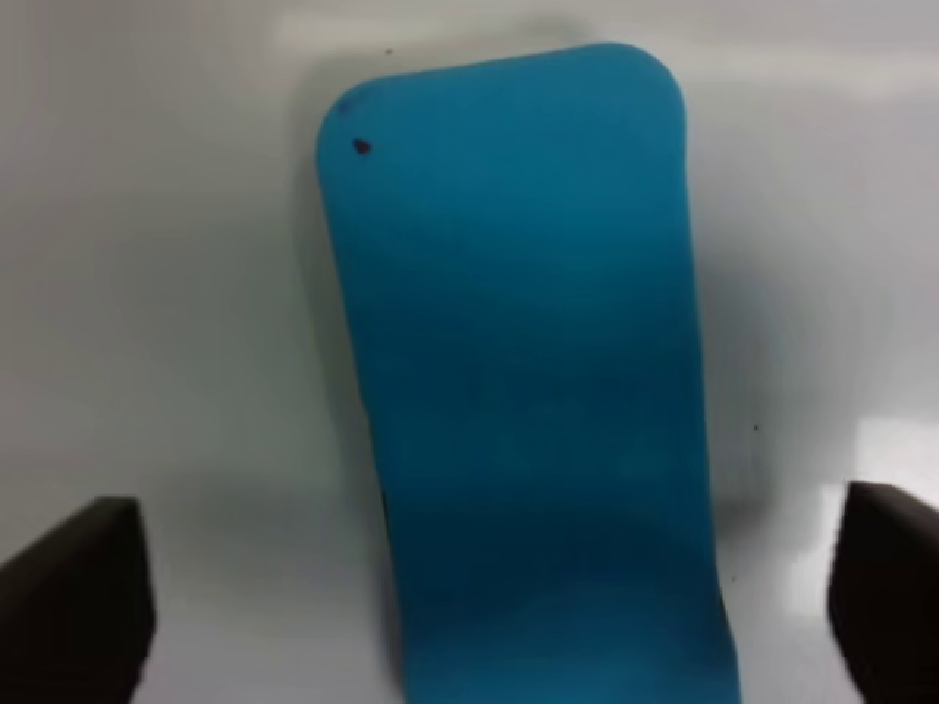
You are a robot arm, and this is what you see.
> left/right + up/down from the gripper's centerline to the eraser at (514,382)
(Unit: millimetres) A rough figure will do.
5 mm right, 17 mm up
